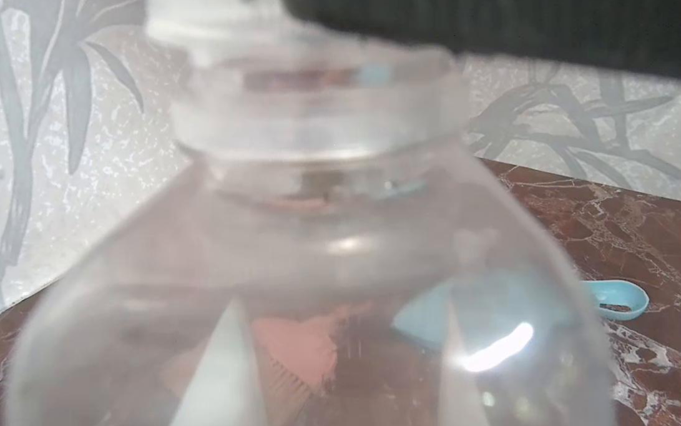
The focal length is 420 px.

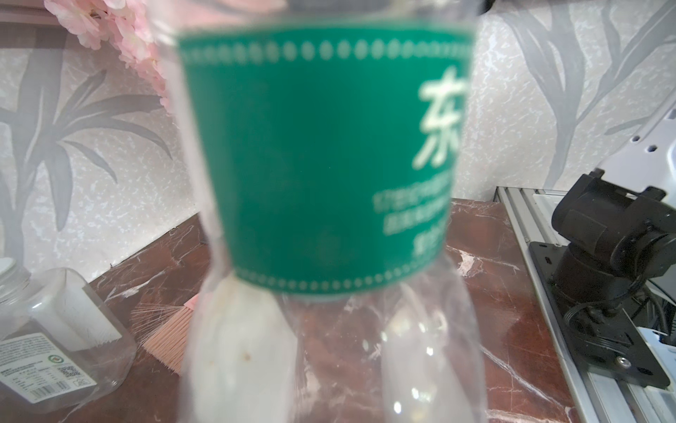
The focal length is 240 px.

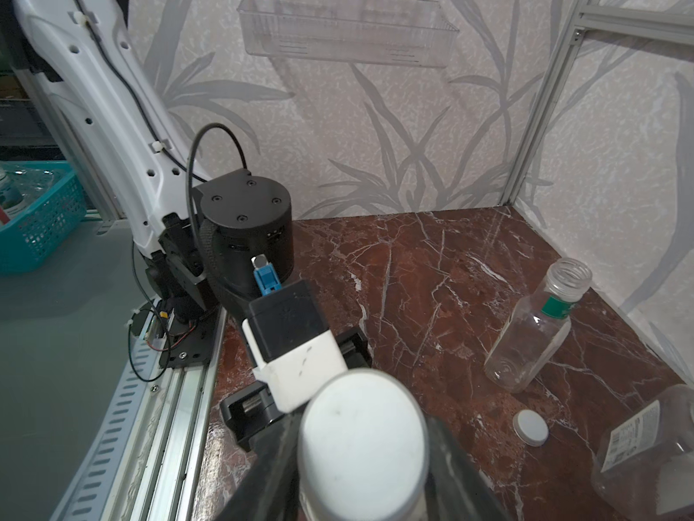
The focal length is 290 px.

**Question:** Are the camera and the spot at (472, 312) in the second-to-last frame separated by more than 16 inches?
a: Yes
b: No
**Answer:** b

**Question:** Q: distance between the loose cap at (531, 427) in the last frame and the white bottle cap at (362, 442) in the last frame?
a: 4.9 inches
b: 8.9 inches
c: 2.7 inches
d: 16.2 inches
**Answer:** d

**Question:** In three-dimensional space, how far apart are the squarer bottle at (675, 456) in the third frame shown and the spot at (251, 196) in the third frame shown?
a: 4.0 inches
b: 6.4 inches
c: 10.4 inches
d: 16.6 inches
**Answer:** d

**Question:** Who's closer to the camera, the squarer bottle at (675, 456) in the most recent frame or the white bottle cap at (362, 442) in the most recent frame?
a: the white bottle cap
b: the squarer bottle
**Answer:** a

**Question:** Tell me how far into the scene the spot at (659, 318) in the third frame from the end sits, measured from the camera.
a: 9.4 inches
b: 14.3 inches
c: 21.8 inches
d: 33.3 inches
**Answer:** b

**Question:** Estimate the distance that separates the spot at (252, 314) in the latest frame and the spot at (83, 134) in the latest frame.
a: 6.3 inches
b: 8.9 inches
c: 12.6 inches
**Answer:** c

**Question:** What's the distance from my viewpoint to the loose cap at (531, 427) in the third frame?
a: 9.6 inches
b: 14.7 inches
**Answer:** b

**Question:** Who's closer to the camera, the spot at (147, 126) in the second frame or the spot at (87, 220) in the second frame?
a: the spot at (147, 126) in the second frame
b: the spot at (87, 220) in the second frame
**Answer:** b

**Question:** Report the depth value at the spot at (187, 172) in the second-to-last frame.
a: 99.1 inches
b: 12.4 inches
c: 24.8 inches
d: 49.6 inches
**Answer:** c

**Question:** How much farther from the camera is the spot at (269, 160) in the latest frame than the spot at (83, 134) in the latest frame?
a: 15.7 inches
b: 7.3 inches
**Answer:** a

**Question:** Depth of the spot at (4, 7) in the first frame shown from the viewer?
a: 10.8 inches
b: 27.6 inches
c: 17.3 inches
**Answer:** c

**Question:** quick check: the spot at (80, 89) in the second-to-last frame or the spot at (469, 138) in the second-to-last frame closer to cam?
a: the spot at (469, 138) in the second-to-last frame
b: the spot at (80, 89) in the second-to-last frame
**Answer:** b

